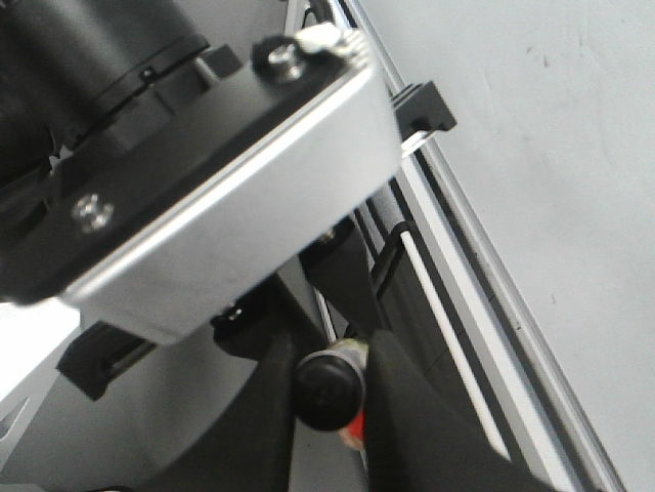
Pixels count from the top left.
[request] Need the farther of the spot at pixel 620,172 and the spot at pixel 173,393 from the camera. Reply in plain English.
[reply] The spot at pixel 173,393, by depth.
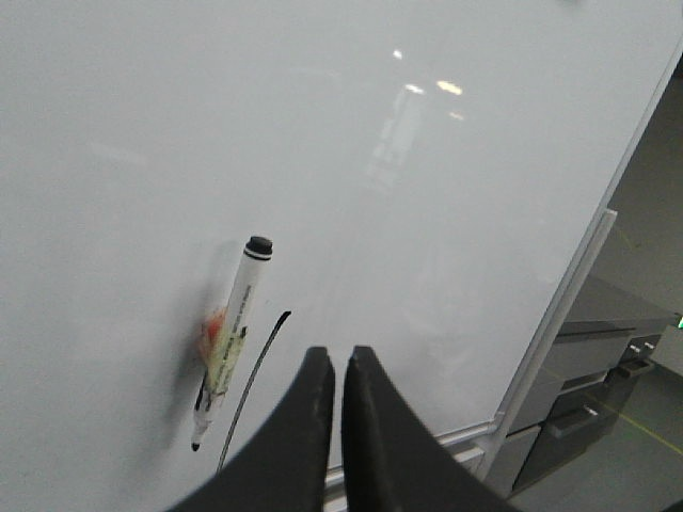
[request] Need the farther of the spot at pixel 285,211 and the spot at pixel 295,56 from the camera. Reply in plain English.
[reply] The spot at pixel 285,211, by depth.
